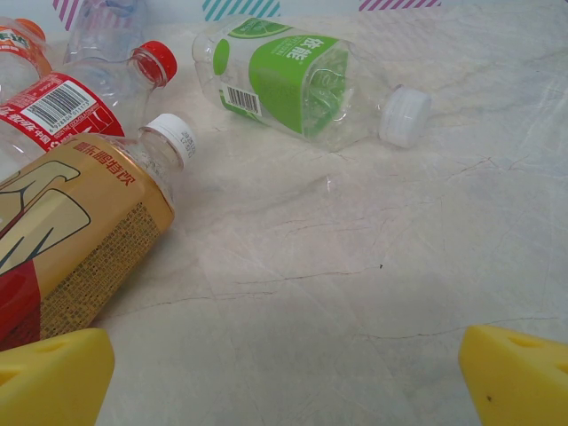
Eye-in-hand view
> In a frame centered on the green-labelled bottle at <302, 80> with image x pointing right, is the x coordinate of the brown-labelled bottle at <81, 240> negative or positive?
negative
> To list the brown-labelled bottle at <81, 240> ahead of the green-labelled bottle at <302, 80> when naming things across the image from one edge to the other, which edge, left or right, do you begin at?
left
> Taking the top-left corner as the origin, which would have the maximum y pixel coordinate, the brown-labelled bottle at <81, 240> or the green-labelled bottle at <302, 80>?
the brown-labelled bottle
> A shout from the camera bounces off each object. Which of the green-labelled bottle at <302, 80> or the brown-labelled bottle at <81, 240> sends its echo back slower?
the green-labelled bottle
